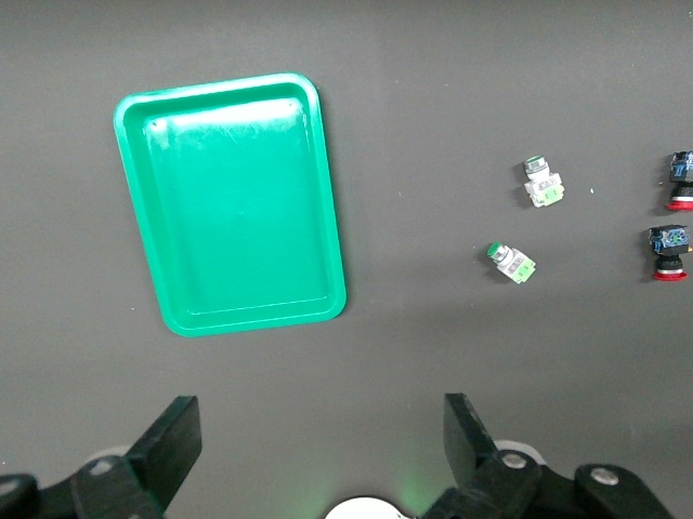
**please estimate depth for point <639, 77>**
I'd say 54.2 centimeters.

**If I'm looking through this camera, how far away is point <603, 338>?**
Point <603, 338> sits about 63.6 centimeters away.

**Are the camera and the green buttons at <510, 260> separated by more than 90 centimeters? Answer yes or no.**
no

**how far between point <198, 296> and the green buttons at <510, 260>**
Around 45.0 centimeters, point to point.

**I need the actual distance from point <97, 253> to point <380, 300>, not the on-screen one.**
That's roughly 41.5 centimeters.

**Judging from the image, how far is point <639, 77> from point <613, 164>?**
Just about 11.2 centimeters.

**What depth does the camera see point <380, 300> at?**
I'd estimate 61.9 centimeters.

**Checking: how far is point <198, 296> from my camera right now?**
Depth: 61.6 centimeters.

